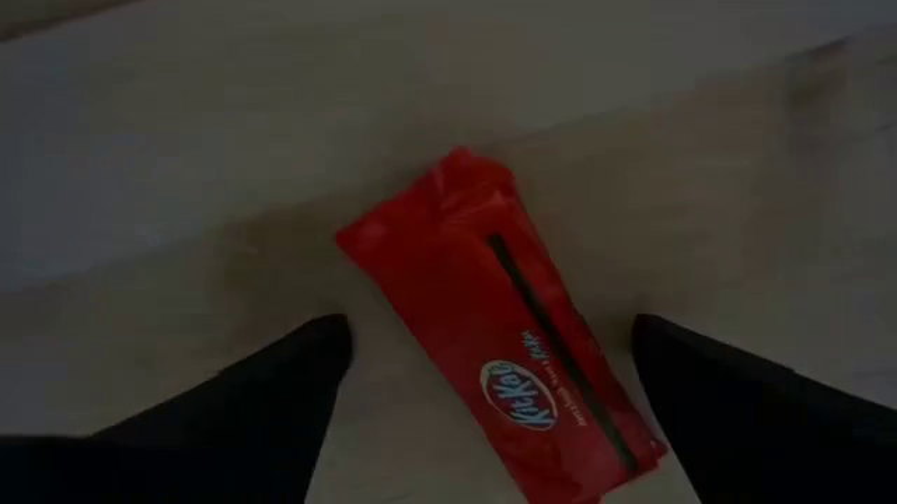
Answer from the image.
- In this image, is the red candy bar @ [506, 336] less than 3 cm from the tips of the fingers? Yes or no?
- Yes.
